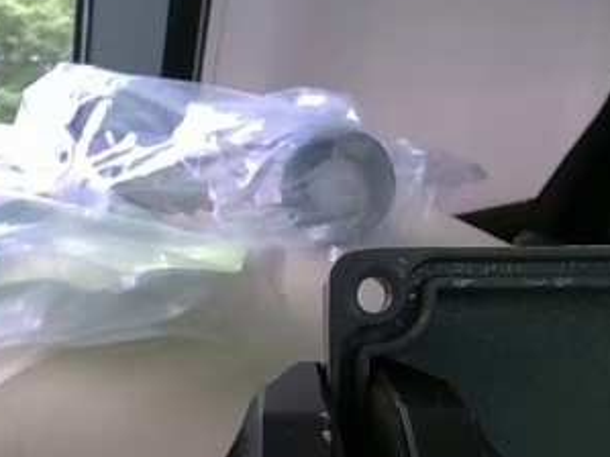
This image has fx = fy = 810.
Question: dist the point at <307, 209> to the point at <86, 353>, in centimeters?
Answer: Approximately 12.5 centimeters.

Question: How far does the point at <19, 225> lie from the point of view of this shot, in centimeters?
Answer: Depth: 32.7 centimeters.

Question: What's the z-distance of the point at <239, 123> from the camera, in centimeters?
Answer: 41.0 centimeters, roughly.

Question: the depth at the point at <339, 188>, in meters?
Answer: Somewhere near 0.400 meters.

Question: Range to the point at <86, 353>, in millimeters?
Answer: The depth is 361 millimeters.

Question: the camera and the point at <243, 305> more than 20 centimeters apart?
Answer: yes

